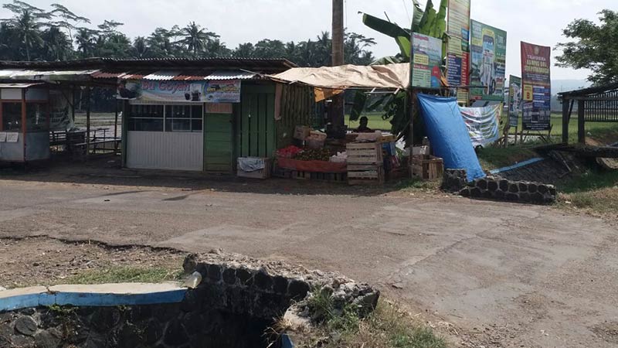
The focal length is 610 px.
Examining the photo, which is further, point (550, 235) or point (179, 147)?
point (179, 147)

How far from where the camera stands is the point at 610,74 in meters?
26.8

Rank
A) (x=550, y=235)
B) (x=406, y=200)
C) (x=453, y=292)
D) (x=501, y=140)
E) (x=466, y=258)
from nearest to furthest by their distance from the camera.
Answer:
(x=453, y=292), (x=466, y=258), (x=550, y=235), (x=406, y=200), (x=501, y=140)

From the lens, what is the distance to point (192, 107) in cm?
1688

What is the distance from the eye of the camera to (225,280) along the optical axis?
21.7ft

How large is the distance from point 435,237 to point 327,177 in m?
6.11

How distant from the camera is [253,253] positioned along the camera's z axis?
25.7 feet

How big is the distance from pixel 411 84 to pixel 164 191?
623 centimetres

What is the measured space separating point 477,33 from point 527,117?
11.0 feet

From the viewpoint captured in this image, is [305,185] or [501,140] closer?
[305,185]

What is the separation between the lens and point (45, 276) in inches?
284

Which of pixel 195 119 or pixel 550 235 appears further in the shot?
pixel 195 119

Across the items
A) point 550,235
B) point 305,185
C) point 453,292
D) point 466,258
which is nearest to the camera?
point 453,292

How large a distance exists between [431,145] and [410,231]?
5899mm

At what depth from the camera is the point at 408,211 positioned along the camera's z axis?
36.5ft

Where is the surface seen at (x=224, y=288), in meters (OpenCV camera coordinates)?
(-0.92, 1.24, 6.65)

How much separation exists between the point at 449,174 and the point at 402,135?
4003 mm

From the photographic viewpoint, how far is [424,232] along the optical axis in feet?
30.5

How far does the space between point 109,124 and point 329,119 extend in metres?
22.9

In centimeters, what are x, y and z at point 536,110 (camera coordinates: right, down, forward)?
(790, -219, 2122)

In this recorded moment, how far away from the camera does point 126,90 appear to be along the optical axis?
54.9ft

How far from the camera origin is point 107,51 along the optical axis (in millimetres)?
69562

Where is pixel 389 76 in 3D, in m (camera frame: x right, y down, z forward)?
(1.95, -2.37, 14.78)
